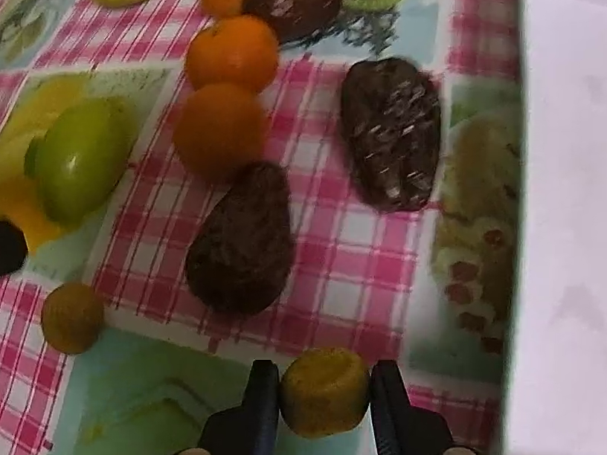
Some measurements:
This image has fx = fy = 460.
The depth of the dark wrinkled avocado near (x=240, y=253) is 0.13 meters.
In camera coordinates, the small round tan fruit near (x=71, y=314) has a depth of 0.14 meters.
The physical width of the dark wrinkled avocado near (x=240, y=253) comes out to 0.03 meters.
